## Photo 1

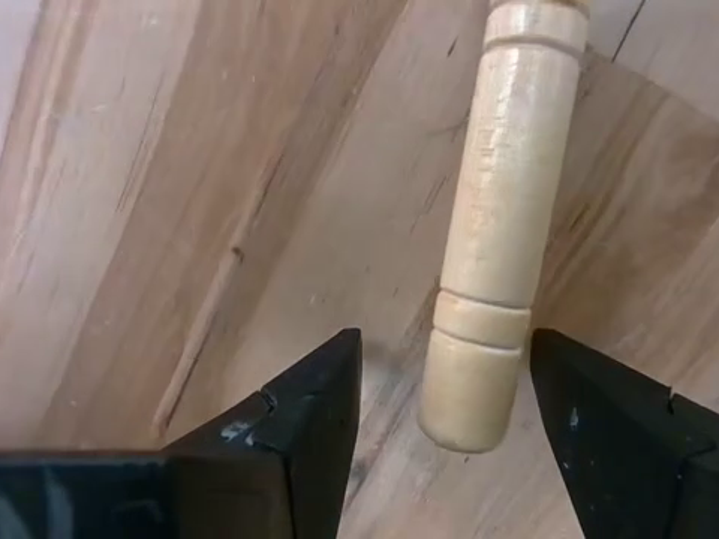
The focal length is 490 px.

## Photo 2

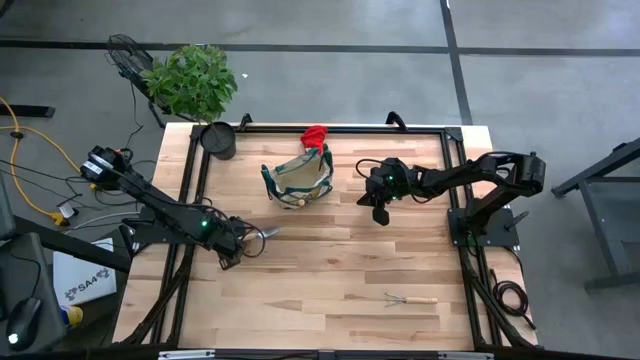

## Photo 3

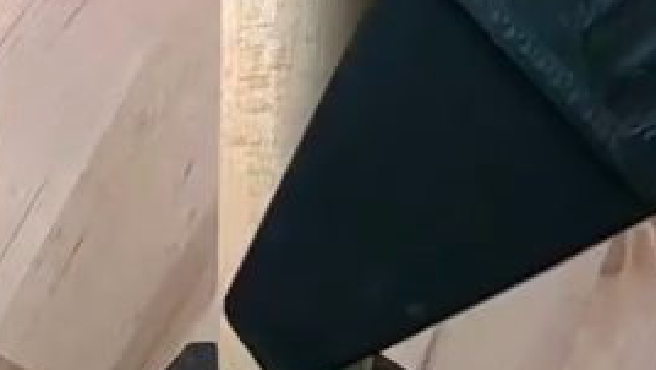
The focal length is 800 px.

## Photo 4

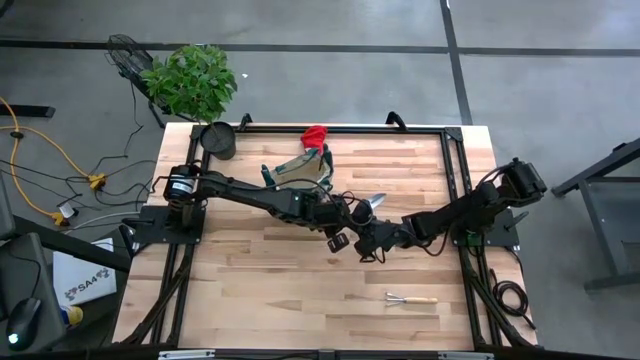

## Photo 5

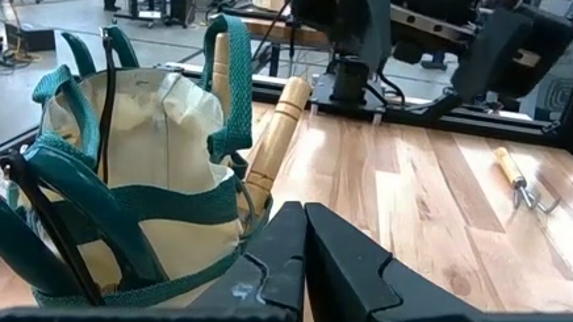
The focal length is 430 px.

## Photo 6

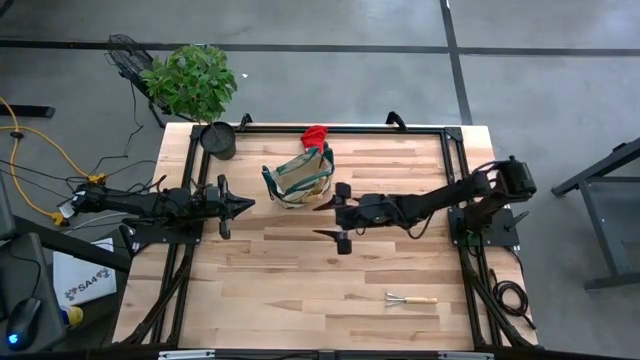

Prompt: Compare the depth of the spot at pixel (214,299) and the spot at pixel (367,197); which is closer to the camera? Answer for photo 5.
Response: The spot at pixel (214,299)

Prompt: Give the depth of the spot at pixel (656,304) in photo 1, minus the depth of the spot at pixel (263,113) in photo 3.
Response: 2.2 centimetres

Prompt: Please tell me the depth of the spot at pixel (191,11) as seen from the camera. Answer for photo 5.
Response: About 458.5 centimetres

